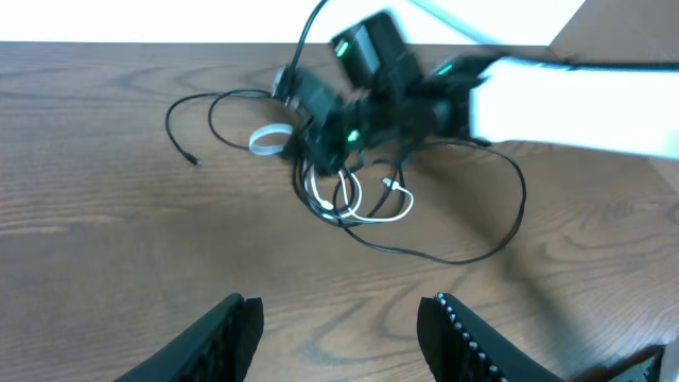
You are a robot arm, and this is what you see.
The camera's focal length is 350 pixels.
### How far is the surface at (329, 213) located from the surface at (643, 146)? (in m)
0.371 m

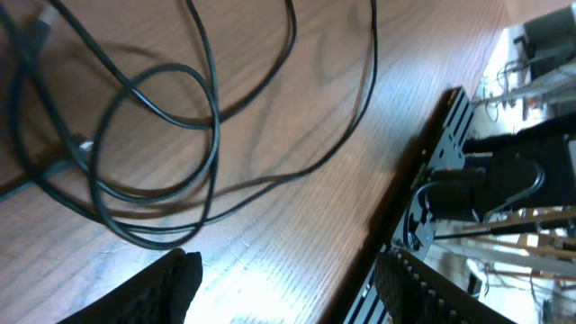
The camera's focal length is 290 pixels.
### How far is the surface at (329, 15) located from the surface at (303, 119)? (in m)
0.129 m

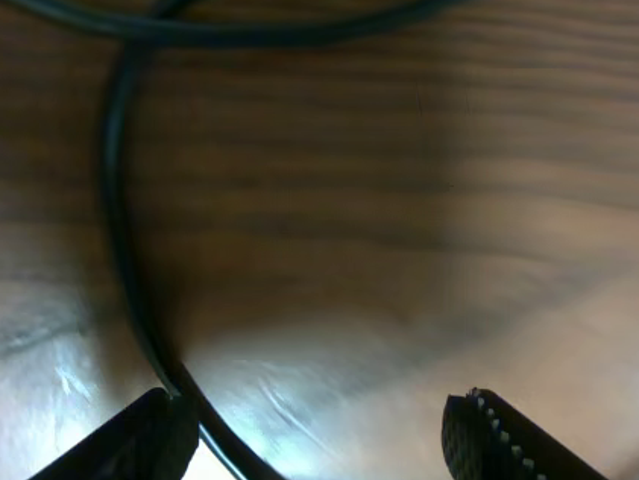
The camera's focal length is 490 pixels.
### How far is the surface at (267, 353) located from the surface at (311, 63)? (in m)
0.065 m

